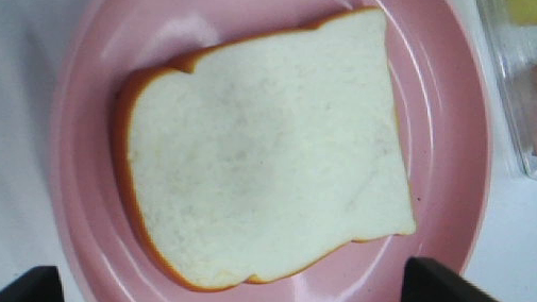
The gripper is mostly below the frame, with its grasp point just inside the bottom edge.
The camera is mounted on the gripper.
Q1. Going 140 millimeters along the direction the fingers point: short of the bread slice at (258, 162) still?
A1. No

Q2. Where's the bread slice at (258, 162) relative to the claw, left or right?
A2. Right

